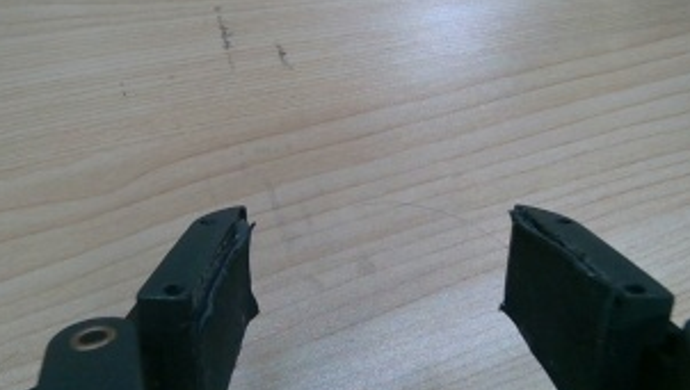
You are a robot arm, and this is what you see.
Input: How much extra distance from the camera does point 592,226 have compared with point 81,286? Use cm. Answer in JSON.
Output: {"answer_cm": 2.3}
Input: Give me the depth of point 314,299. Use cm. Answer in JSON.
Output: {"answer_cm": 14.3}
Input: What is the distance between the camera and point 382,126? Use cm. Answer in JSON.
Output: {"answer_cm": 18.4}
Input: Which object, point 547,331 or point 364,236, has more distance to the camera? Answer in JSON.
Output: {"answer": "point 364,236"}
Input: Give me the range from the camera to point 538,338. Use cm. Answer in JSON.
Output: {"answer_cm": 8.9}
Input: Can you measure point 547,331 to point 81,286? Use cm. Answer in JSON.
Output: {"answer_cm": 12.5}
Input: how far is it point 382,126 to point 314,299
Use cm. Answer in JSON.
Output: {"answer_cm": 7.3}
